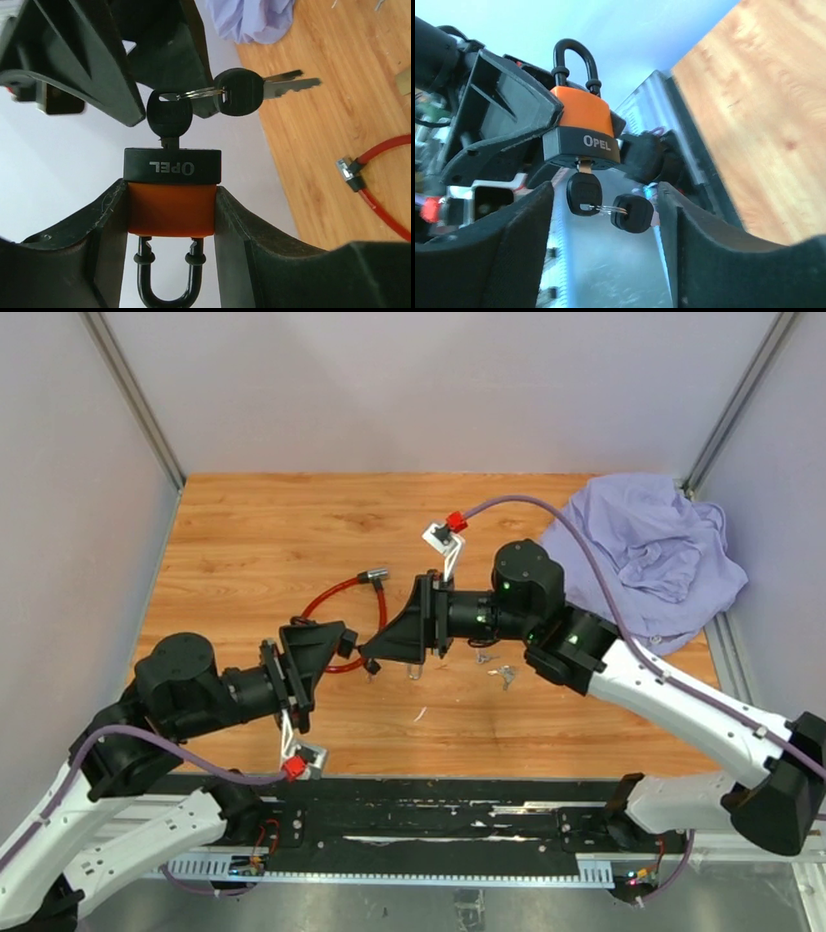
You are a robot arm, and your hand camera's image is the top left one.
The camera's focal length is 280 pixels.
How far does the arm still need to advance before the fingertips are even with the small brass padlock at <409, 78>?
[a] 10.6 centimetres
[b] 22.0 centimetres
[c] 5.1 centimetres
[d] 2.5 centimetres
[b] 22.0 centimetres
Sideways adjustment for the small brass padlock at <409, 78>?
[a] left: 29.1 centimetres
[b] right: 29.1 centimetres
[b] right: 29.1 centimetres
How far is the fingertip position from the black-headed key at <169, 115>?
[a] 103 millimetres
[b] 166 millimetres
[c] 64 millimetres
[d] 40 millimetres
[d] 40 millimetres
